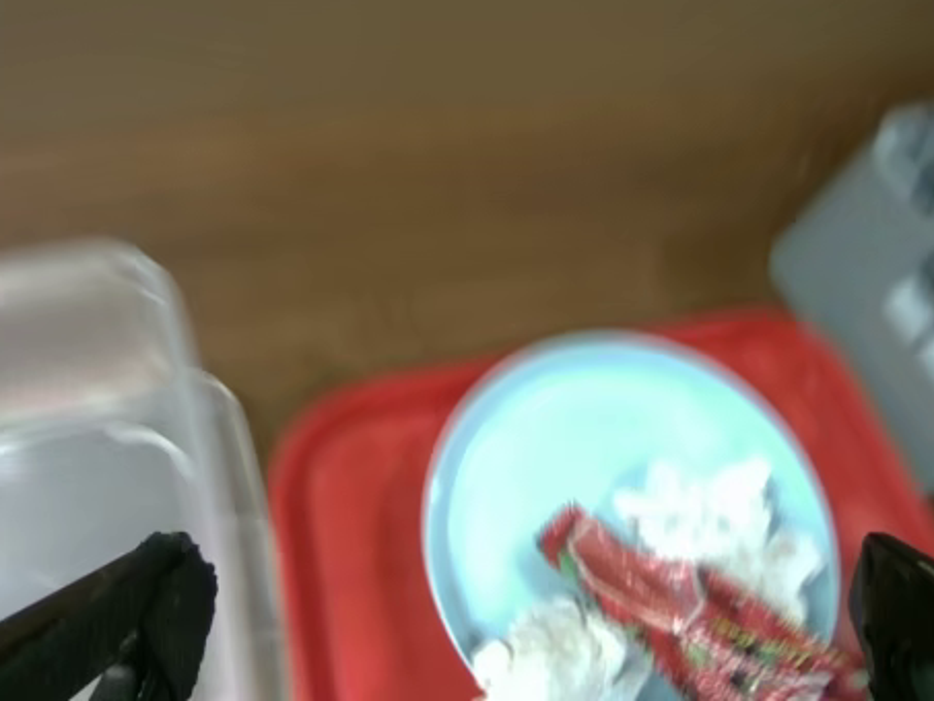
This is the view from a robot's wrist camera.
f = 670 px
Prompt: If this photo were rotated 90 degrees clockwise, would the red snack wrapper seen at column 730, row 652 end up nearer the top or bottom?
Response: Bottom.

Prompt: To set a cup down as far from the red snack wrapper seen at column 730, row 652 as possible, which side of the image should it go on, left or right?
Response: Left.

